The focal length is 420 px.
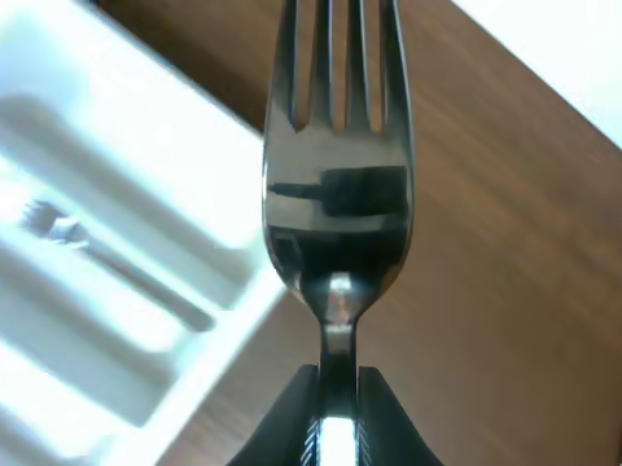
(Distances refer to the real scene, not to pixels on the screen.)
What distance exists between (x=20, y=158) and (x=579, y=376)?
510 mm

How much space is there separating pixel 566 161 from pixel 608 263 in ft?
0.340

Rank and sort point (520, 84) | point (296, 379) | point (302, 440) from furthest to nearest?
point (520, 84), point (296, 379), point (302, 440)

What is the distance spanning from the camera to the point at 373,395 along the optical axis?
0.246 ft

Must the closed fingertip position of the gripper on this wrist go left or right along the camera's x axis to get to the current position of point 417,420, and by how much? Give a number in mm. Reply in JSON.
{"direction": "right", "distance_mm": 88}

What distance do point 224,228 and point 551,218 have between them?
0.292m

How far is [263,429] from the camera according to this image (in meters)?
0.065

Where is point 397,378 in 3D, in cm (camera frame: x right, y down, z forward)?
(7.5, 12.5, 35.8)

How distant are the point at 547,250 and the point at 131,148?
37.2 centimetres

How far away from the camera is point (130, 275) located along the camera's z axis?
346mm

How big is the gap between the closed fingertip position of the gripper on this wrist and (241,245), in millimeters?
265

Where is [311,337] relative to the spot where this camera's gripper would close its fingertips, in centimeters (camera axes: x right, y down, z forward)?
(-0.4, 5.3, 26.0)

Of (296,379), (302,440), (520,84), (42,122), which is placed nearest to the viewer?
(302,440)

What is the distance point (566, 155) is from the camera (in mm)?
376

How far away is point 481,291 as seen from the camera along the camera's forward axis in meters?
0.365

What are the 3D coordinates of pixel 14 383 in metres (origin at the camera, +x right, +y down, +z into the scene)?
(-0.232, 0.119, 0.341)

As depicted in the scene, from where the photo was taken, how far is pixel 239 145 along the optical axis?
311mm

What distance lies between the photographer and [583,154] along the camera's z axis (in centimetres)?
37.7

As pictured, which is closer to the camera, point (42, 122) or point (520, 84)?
point (42, 122)

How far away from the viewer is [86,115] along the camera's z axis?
34.6 centimetres

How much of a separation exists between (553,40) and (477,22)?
0.071m

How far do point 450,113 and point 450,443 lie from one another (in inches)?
11.51

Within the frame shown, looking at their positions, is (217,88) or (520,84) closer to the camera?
(217,88)

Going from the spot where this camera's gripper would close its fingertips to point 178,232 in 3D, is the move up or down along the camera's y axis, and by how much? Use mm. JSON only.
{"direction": "up", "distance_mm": 35}

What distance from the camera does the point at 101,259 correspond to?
345 mm

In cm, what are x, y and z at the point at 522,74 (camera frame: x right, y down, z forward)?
(19.6, -14.7, 37.5)

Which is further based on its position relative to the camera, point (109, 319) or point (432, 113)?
point (432, 113)
